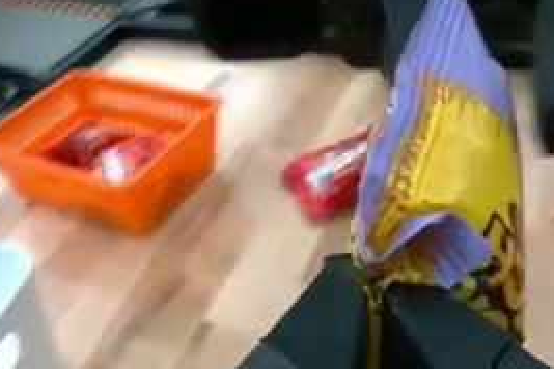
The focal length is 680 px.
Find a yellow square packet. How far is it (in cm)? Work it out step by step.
Location: (436, 226)
Endpoints: (351, 249), (519, 249)
Size in pixels = 519 - 351 = 168 px
Real size ≈ 2.5 cm
Distance from the camera = focal length · real size / size in pixels = 680 · 2.5 / 168 = 10.1 cm
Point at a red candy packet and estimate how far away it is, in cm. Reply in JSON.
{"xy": [322, 175], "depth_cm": 47.5}
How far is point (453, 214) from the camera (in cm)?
9.3
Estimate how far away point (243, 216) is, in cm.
47.1
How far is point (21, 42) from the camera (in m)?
2.932
